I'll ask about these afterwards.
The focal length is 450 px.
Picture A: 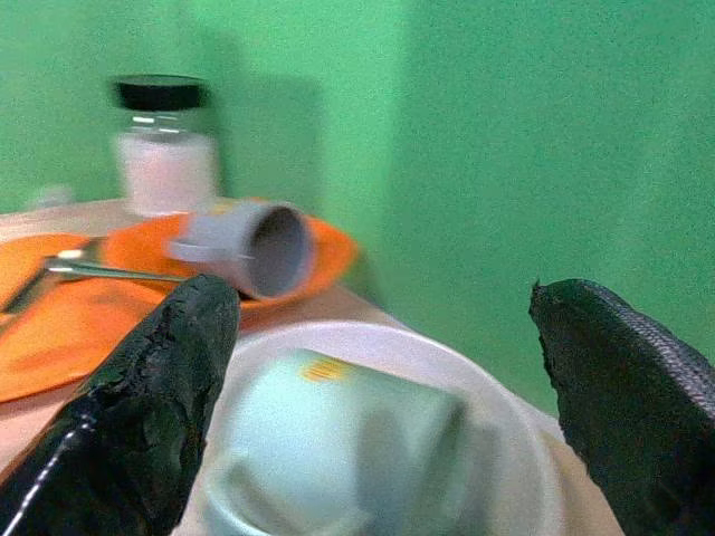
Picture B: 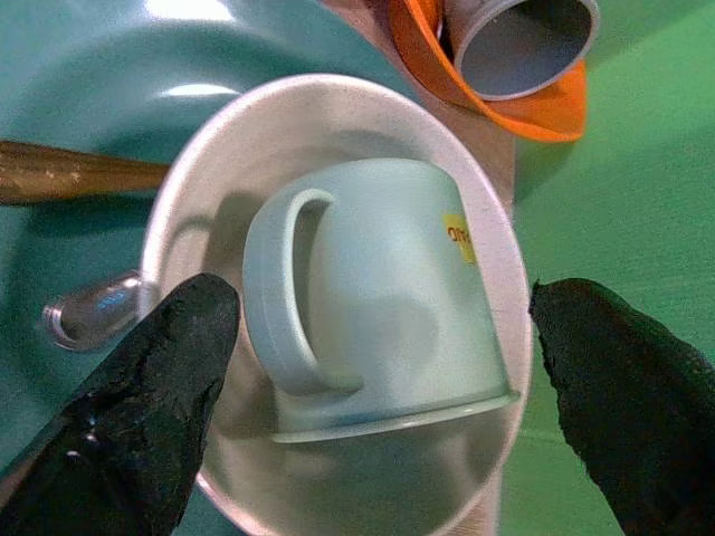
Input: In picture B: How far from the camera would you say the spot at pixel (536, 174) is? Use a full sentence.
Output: In camera coordinates, the spot at pixel (536, 174) has a depth of 29.2 cm.
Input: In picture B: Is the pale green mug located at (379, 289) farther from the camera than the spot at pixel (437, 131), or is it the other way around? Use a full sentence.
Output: Of the pale green mug located at (379, 289) and the spot at pixel (437, 131), the camera is farther from the spot at pixel (437, 131).
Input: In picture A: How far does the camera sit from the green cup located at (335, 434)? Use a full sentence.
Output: The green cup located at (335, 434) lies at roughly 15.2 cm from the camera.
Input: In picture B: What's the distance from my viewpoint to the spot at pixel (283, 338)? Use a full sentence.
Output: Relative to the camera, the spot at pixel (283, 338) sits at a depth of 10.4 cm.
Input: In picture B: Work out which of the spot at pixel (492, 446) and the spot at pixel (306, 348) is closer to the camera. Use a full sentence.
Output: Between the spot at pixel (306, 348) and the spot at pixel (492, 446), the nearer to the camera turns out to be the spot at pixel (306, 348).
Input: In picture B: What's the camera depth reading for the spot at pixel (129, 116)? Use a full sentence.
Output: Looking through the camera, the spot at pixel (129, 116) is about 15.6 cm away.
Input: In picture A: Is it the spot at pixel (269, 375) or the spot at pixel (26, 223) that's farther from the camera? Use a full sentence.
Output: Comparing how far the spot at pixel (269, 375) and the spot at pixel (26, 223) are from the camera, the farther is the spot at pixel (26, 223).
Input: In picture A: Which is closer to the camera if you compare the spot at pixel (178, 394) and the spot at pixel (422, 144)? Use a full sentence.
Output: Depth-wise, of the spot at pixel (178, 394) and the spot at pixel (422, 144), the nearer is the spot at pixel (178, 394).
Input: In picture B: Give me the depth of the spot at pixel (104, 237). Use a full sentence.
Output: The spot at pixel (104, 237) appears at a camera distance of 14.3 cm.
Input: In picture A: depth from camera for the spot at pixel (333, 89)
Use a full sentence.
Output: In camera coordinates, the spot at pixel (333, 89) has a depth of 35.2 cm.
